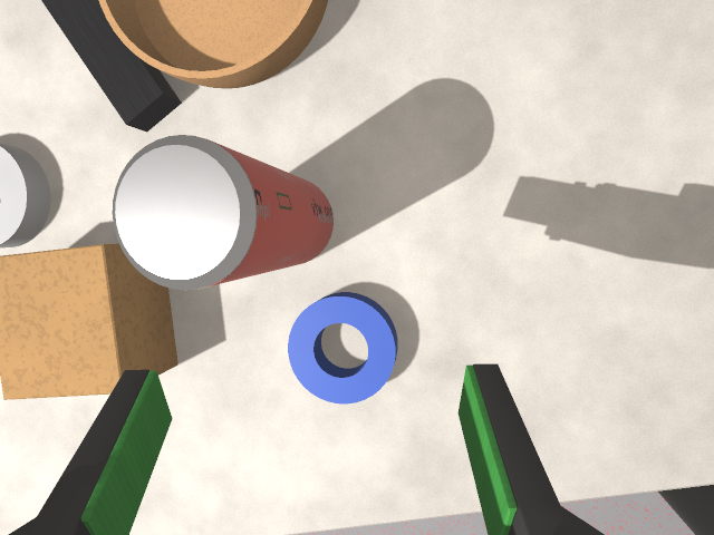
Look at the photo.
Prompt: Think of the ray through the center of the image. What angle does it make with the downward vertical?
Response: 10 deg

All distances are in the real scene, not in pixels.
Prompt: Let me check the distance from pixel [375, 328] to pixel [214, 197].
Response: 14 centimeters

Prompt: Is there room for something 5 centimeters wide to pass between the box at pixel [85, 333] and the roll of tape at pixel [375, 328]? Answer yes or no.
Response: yes

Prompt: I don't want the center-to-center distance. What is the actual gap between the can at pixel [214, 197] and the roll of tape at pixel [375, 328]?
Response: 2 centimeters

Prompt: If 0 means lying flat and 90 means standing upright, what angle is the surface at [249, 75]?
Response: 86 deg

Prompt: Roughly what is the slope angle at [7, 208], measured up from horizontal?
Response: 0 deg

